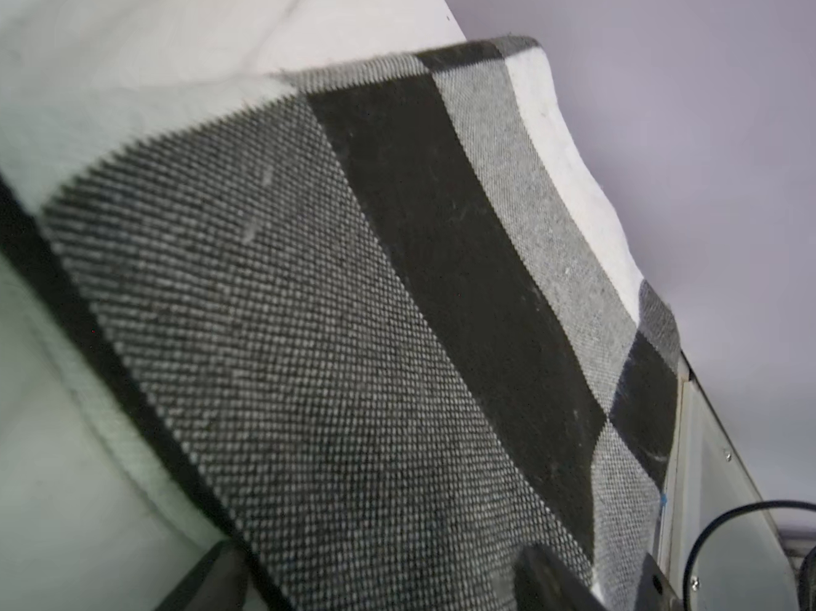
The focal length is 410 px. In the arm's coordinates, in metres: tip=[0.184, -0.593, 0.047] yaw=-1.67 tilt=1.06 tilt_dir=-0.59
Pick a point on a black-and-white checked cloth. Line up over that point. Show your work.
Black-and-white checked cloth: pixel (327, 259)
Going straight down, the gripper lands at: (372, 563)
Error right in the image ≈ -0.018 m
Error up in the image ≈ 0.073 m
Image right, in the arm's axes = (cos(yaw), sin(yaw)) = (cos(-1.67), sin(-1.67)) = (-0.099, -0.995)
Image up, in the arm's axes = (-sin(yaw), cos(yaw)) = (0.995, -0.099)
Move = error right × image right + error up × image up = -0.018 × (-0.099, -0.995) + 0.073 × (0.995, -0.099) = (0.074, 0.011) m
Goal = tip + move = (0.184, -0.593) + (0.074, 0.011) = (0.258, -0.582) m
Distance to move = √(0.074² + 0.011²) = 0.075 m
Lined up already (within 0.02 m)? 0.075 ≥ 0.02, so no
